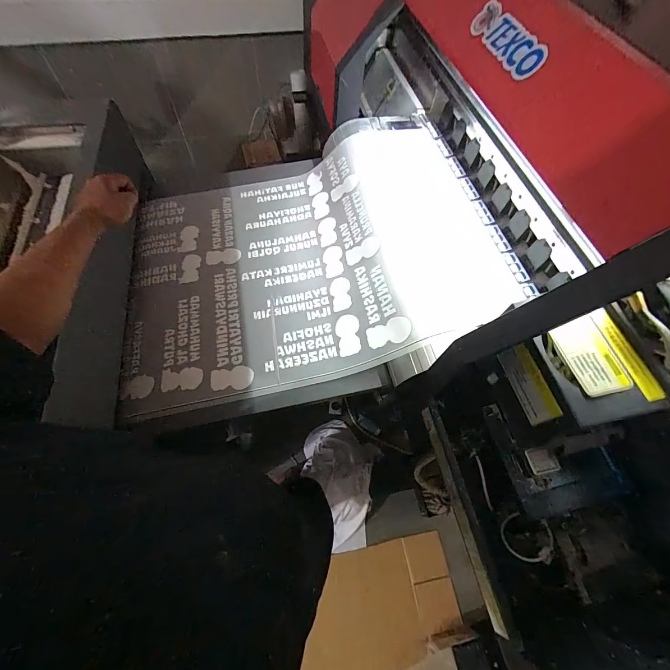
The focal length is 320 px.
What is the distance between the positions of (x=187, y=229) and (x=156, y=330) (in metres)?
0.296

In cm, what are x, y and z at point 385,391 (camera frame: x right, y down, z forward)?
(23.0, 25.9, 146.5)

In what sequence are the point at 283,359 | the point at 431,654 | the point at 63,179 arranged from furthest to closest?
the point at 431,654 > the point at 63,179 > the point at 283,359

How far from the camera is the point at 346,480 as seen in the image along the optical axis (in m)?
1.219

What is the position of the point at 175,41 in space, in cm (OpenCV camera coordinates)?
(-56.9, -104.8, 114.0)

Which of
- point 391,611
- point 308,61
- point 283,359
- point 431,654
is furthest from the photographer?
point 308,61

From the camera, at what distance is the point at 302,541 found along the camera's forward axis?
0.626 metres

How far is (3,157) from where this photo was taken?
701 mm

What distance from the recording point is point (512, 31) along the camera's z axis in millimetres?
451

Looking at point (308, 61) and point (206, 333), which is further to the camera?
point (308, 61)

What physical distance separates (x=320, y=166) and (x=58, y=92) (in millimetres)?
1023

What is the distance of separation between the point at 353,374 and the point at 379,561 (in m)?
1.018

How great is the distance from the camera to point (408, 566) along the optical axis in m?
1.206

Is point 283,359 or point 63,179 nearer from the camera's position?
point 283,359

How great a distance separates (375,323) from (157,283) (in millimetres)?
515

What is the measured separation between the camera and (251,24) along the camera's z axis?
3.673 feet

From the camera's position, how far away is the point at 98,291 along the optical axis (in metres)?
0.720

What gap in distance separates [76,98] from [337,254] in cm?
119.0

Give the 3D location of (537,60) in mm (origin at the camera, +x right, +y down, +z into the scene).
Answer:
(265, -359, 417)

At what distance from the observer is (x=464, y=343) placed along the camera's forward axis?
1.369ft

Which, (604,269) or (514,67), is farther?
(514,67)

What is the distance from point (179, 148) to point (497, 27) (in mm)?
1250

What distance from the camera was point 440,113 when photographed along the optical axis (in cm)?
82.1
